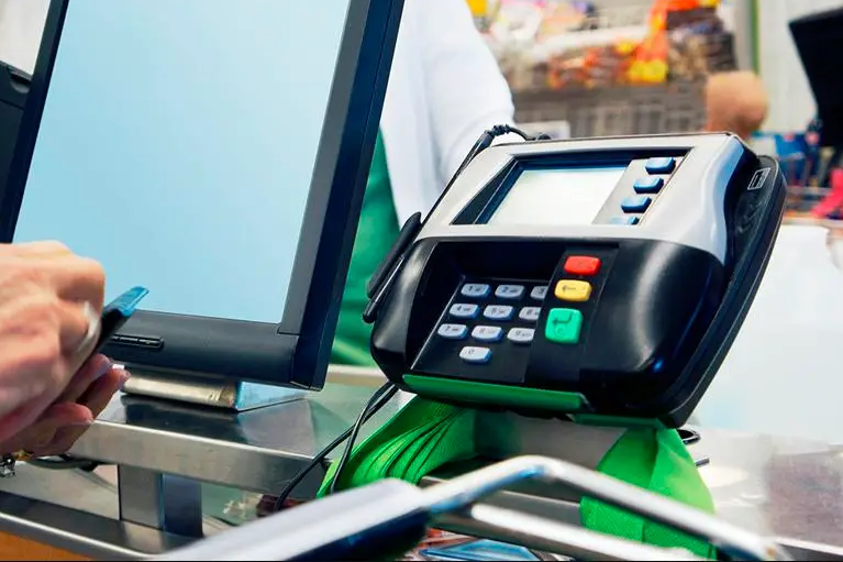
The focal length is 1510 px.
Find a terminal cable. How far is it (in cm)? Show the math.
Position in the image: (335, 443)
Edges: (276, 510), (395, 385)
Span in the image = √((395 − 276)² + (510 − 385)²) = 173 px
True span ≈ 9.8 cm
Distance from the camera = focal length × true span / span in the image = 1510 × 9.8 / 173 = 85.5 cm
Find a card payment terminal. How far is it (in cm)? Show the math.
Position in the image: (583, 276)
Edges: (372, 342), (780, 213)
Span in the image = √((780 − 372)² + (342 − 213)²) = 428 px
True span ≈ 22.0 cm
Distance from the camera = focal length × true span / span in the image = 1510 × 22.0 / 428 = 77.6 cm
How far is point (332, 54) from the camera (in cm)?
92.6
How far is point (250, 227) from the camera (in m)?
0.940
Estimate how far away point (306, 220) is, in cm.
90.4
